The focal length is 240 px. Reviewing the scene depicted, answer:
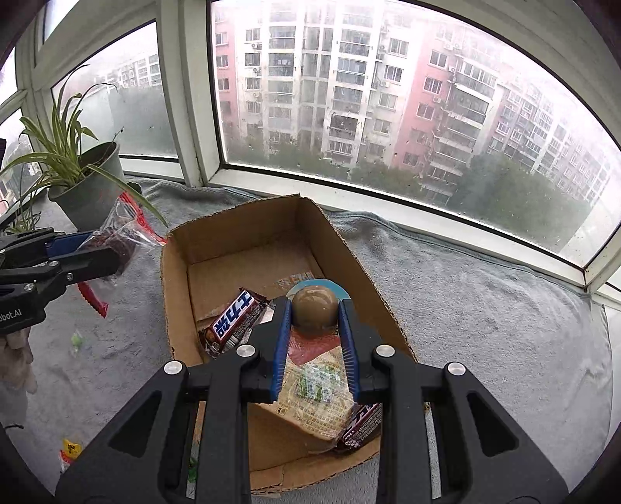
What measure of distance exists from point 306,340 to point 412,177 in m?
0.283

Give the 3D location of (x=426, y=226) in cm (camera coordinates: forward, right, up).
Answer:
(32.3, 16.8, 2.7)

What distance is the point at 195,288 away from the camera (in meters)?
0.244

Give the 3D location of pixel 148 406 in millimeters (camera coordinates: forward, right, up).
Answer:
(44, -47, -46)

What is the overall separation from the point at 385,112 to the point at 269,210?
0.619 ft

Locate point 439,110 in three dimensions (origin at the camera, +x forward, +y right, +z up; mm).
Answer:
(229, 157, 165)

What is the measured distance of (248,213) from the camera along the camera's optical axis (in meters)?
0.260

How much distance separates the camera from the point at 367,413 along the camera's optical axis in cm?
14.8

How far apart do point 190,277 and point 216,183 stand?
0.569 ft

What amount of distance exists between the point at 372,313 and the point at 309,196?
0.201 m

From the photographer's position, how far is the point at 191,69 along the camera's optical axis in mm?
219

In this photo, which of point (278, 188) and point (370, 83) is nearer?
point (370, 83)

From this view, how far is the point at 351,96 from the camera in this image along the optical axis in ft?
0.825

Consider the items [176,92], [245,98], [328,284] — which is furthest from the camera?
[245,98]

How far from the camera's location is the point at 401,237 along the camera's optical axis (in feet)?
1.047

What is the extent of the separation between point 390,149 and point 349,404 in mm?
295

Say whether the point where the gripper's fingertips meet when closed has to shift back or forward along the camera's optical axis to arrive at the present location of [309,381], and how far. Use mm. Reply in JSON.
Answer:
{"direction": "forward", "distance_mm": 32}

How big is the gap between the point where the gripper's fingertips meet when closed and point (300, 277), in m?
0.138

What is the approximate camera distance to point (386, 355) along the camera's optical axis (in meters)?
0.073

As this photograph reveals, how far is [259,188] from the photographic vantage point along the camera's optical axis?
35.0 cm

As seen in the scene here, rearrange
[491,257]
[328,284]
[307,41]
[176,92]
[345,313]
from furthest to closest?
[491,257] > [176,92] > [307,41] > [328,284] > [345,313]

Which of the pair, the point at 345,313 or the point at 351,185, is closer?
the point at 345,313

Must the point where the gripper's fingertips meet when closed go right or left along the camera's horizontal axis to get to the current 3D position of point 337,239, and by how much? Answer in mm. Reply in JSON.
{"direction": "right", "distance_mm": 24}

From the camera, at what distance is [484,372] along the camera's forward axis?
196 millimetres

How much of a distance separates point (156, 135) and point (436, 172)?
1.606ft

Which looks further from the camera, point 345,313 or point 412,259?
point 412,259

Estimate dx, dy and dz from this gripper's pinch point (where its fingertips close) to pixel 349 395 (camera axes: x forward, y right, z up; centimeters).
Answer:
(2.7, 2.8, -7.8)
